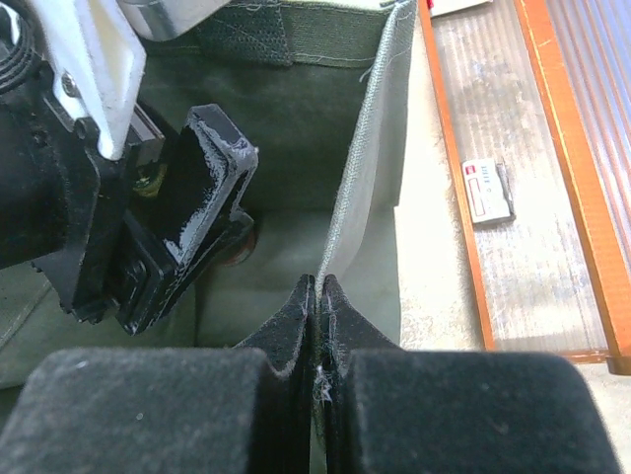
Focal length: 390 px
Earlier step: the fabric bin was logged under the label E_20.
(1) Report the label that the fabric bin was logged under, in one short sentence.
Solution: The fabric bin was logged under the label E_20.
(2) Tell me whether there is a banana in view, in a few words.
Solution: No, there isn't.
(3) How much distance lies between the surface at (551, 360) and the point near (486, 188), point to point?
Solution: 0.407 metres.
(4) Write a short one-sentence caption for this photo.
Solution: A gripper holds the edge of a green fabric item beside an orange-framed panel.
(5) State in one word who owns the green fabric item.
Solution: Unknown
